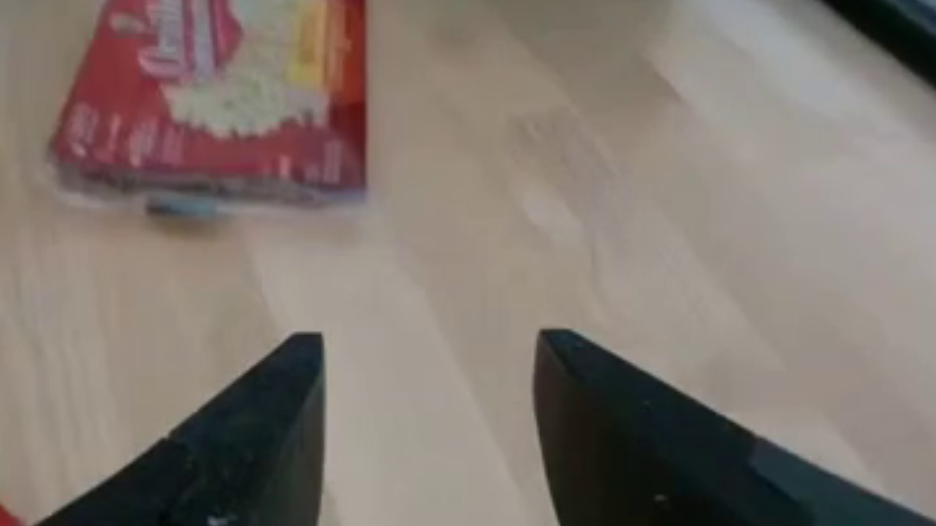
The gap between the jaw tips and the red popcorn bag near (213, 110) is about 20 cm.
